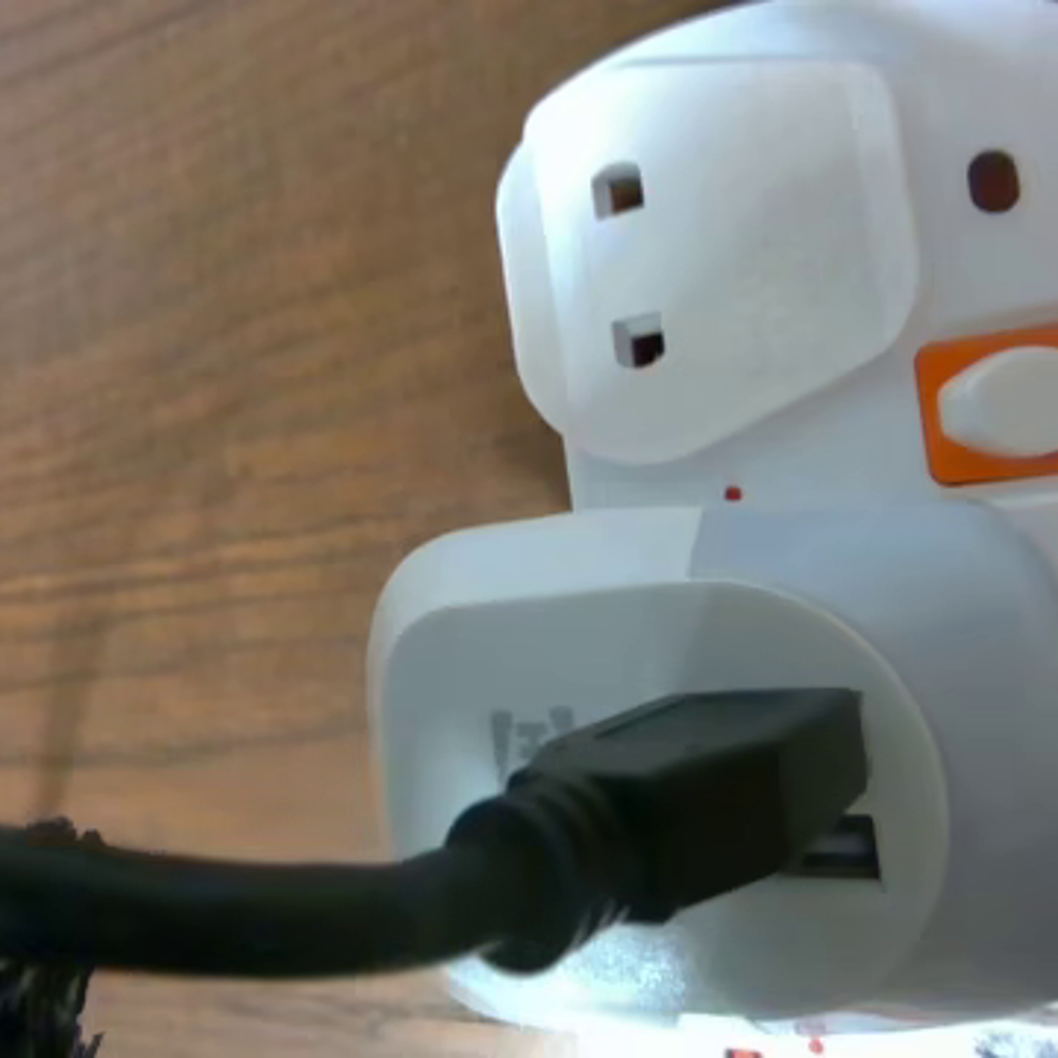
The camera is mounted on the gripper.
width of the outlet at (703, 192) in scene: 1.8 in
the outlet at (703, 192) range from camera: 4.3 in
